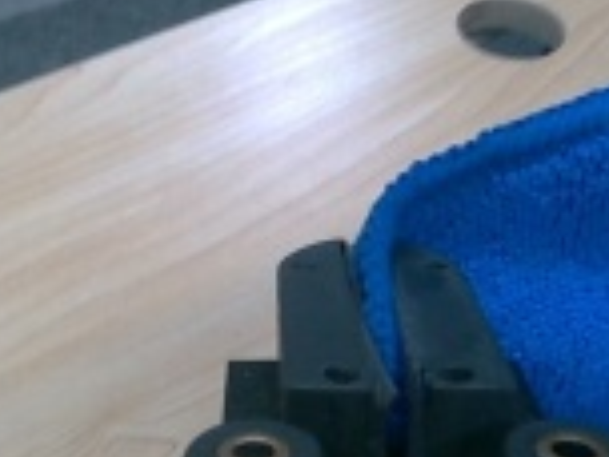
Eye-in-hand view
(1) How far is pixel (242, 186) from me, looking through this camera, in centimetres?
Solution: Around 33.4 centimetres.
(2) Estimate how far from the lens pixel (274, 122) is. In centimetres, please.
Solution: Its depth is about 36.0 centimetres.
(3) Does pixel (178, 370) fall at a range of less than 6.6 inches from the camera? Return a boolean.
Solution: False
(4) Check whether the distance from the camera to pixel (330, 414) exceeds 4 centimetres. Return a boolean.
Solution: True
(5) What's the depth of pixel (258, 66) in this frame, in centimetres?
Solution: 38.6 centimetres.
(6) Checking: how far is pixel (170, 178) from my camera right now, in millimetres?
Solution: It's 337 millimetres away.
